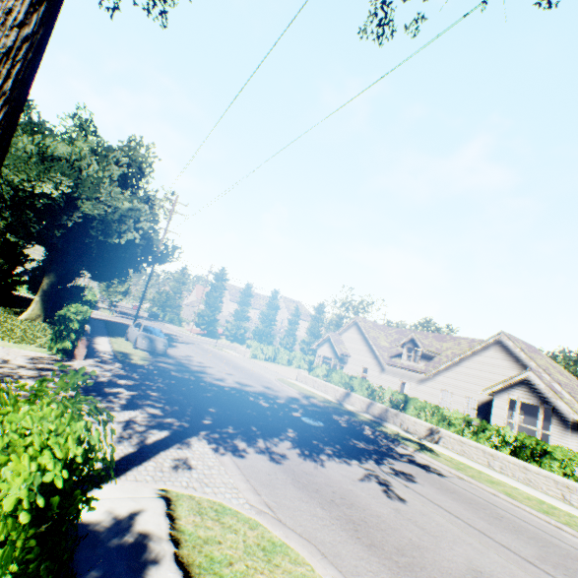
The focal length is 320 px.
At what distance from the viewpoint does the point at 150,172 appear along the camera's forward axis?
81.9ft

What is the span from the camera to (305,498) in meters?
6.59

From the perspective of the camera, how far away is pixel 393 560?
17.6 ft

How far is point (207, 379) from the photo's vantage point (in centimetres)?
1643

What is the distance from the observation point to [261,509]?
5.72m

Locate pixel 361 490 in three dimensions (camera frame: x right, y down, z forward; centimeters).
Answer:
(176, 491, 780)

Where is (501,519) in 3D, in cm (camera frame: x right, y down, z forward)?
(560, 608, 860)

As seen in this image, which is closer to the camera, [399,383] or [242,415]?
[242,415]

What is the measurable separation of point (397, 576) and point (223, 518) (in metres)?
2.85

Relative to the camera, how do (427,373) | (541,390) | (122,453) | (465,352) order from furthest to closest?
(427,373) > (465,352) > (541,390) > (122,453)

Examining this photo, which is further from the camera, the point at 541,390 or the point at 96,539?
the point at 541,390

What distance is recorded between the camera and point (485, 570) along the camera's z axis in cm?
588

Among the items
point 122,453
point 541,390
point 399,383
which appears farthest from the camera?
point 399,383

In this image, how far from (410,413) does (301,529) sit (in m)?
14.7

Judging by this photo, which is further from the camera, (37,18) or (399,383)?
(399,383)

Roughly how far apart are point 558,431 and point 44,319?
3250 centimetres

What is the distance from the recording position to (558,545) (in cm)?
800

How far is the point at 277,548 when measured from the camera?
4.65 m

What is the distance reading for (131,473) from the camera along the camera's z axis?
5596mm

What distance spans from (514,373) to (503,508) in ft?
54.1

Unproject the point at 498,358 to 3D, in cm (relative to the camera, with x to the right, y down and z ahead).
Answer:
(1552, 517, 2397)

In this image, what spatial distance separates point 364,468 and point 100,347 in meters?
14.6

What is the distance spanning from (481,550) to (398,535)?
1851 millimetres
